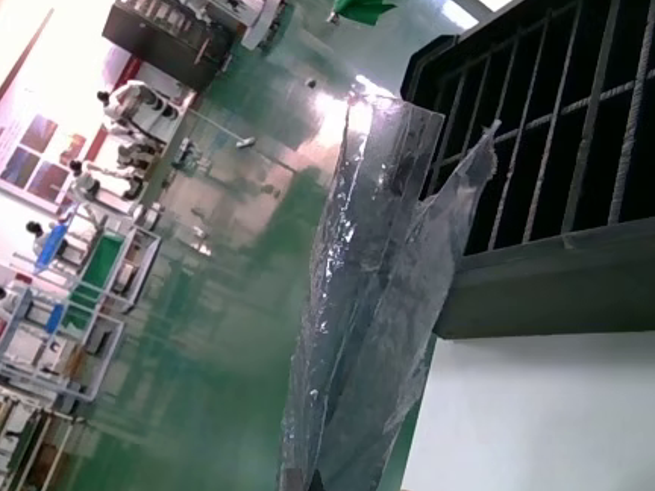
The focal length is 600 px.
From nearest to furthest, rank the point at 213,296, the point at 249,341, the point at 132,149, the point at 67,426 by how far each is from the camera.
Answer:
the point at 249,341 < the point at 213,296 < the point at 132,149 < the point at 67,426

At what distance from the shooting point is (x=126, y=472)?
4177 mm

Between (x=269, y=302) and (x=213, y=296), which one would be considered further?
(x=213, y=296)

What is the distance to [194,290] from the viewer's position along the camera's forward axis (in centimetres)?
478.3

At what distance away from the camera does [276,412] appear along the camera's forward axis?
2726 mm

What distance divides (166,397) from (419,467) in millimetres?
3870

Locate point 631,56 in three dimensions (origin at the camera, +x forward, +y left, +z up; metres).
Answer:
(0.526, -0.255, 0.159)

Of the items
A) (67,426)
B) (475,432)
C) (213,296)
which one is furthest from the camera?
(67,426)

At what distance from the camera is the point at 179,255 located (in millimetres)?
5764

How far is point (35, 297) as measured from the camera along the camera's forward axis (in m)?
6.118

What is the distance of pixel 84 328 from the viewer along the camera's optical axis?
6176mm

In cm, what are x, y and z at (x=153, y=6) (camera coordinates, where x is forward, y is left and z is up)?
(731.0, 214.8, 295.1)

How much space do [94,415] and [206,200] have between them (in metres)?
2.445

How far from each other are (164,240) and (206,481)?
3980 mm

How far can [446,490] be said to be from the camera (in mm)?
609

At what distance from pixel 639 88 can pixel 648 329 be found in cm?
19.8

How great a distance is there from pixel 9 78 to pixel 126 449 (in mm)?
5178

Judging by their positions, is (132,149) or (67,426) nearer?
(132,149)

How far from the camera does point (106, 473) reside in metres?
4.553

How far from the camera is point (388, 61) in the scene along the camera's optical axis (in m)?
3.443

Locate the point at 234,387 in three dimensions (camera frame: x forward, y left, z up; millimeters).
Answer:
(3275, 523, -793)

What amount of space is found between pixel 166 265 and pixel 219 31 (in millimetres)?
3174

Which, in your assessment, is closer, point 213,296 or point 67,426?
point 213,296
